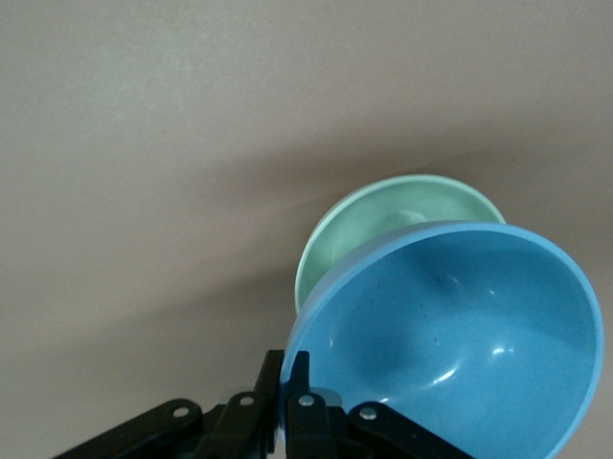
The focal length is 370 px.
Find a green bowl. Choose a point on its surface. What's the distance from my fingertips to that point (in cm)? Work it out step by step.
Where the fingertips would meet: at (286, 373), depth ≈ 16.4 cm
Green bowl: at (400, 201), depth ≈ 23.1 cm
Ahead = object depth − fingertip depth = 23.1 − 16.4 = 6.7 cm
Right of the fingertips ≈ 6.7 cm
Down from the fingertips ≈ -8.2 cm
Total distance = √(ahead² + right² + down²) = √(6.7² + 6.7² + (-8.2)²) = 12.5 cm
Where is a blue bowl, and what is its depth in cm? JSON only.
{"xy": [465, 325], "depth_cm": 18.1}
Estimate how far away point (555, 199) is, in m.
0.27
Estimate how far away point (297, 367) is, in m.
0.14
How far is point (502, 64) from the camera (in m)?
0.24
